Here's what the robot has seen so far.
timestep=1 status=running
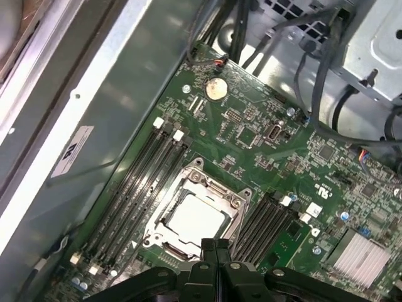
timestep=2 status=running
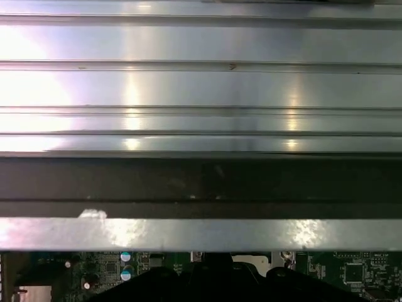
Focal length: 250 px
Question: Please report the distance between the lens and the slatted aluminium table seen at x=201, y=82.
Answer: approx. 22 centimetres

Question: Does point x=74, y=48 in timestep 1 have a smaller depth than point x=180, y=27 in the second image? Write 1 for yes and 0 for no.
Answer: 1

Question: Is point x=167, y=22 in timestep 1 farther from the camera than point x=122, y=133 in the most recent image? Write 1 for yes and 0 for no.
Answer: 0

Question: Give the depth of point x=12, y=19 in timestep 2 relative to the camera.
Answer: approx. 21 centimetres

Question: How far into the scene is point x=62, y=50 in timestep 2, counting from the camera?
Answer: approx. 21 centimetres

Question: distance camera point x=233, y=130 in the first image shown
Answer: approx. 24 centimetres

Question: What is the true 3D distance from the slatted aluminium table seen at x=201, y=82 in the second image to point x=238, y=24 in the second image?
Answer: approx. 6 centimetres

